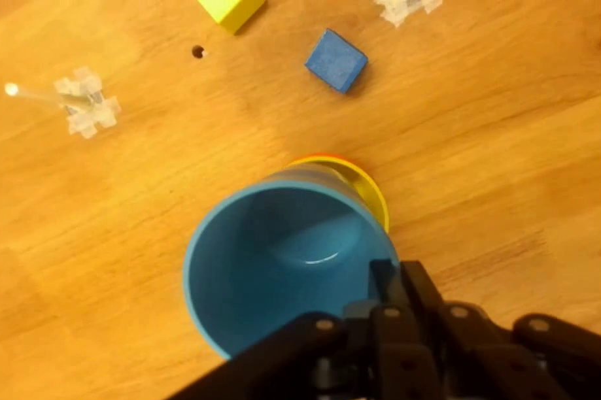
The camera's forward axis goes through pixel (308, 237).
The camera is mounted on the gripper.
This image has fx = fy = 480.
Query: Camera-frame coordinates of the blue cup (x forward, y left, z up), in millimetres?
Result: (245, 10, -3)
